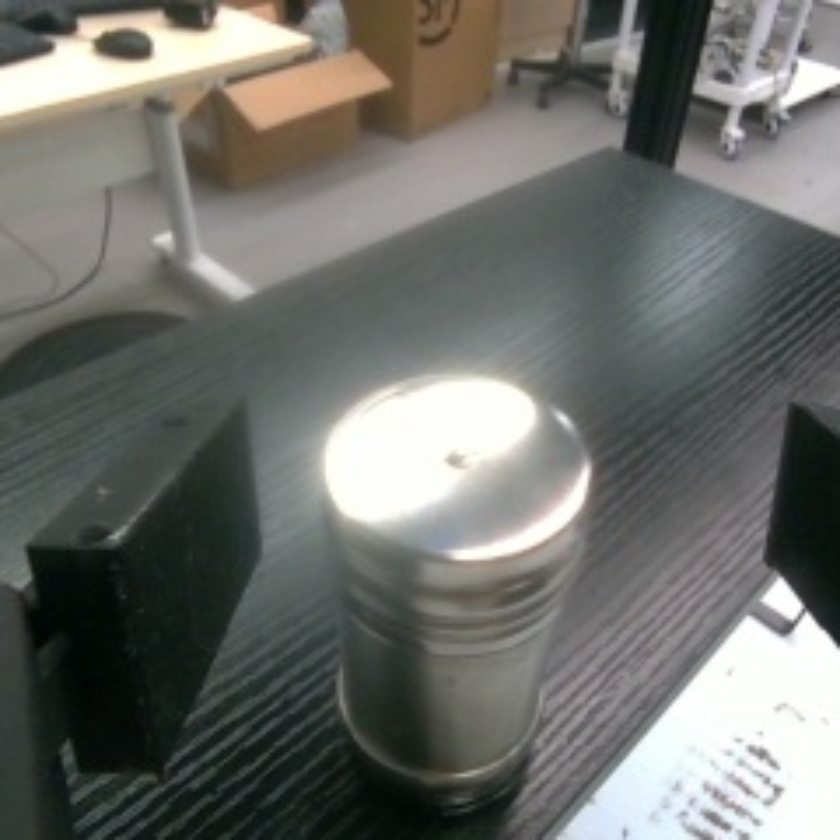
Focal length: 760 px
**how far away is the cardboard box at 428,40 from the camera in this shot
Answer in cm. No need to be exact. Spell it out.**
two hundred forty-one centimetres

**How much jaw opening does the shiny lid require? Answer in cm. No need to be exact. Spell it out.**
four centimetres

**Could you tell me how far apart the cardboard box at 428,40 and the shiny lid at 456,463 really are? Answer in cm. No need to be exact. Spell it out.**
two hundred sixty centimetres

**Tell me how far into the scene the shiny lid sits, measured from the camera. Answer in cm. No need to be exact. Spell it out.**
eleven centimetres

